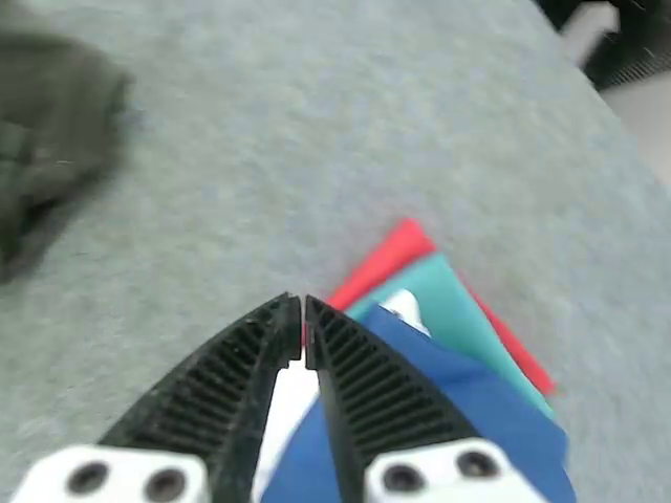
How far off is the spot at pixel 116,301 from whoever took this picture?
Roughly 27.4cm from the viewpoint.
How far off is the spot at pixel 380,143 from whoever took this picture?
Roughly 32.7cm from the viewpoint.
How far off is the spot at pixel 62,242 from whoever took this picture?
Roughly 26.5cm from the viewpoint.
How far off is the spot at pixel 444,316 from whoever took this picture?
Roughly 31.2cm from the viewpoint.
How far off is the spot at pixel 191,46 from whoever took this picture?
Roughly 28.6cm from the viewpoint.
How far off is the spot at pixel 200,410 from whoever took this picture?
Roughly 9.0cm from the viewpoint.
